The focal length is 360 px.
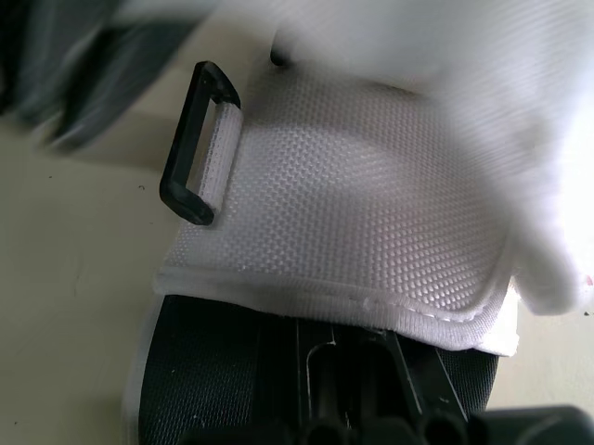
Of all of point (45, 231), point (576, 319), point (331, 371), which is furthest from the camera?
point (576, 319)

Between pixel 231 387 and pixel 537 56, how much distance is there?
96 mm

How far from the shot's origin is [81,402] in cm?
9.3

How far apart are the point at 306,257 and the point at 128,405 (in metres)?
0.059

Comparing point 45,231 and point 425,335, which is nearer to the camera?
point 425,335

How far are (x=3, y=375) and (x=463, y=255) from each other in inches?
4.56

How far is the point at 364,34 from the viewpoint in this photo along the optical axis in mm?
81

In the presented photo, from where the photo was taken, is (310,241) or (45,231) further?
(45,231)

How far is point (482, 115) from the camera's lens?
0.275 feet

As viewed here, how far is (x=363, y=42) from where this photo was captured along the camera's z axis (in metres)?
0.082

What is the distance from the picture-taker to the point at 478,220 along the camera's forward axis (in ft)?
0.271

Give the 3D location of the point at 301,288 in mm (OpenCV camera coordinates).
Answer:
(0, 12, 68)

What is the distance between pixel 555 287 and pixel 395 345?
1.86 inches

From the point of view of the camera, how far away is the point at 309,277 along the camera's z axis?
0.069 m

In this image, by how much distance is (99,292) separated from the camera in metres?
0.101

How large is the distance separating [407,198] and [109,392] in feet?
0.297

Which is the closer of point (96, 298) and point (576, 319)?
point (96, 298)

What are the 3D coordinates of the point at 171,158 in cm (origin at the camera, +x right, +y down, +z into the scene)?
(-2.6, -1.3, 7.5)

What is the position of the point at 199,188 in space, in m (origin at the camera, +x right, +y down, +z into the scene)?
(-0.022, -0.008, 0.079)

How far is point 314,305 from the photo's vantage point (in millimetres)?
67

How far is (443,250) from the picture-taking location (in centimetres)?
7.7

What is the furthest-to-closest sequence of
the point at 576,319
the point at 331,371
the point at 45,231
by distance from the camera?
1. the point at 576,319
2. the point at 45,231
3. the point at 331,371

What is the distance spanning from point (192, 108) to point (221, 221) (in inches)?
0.99
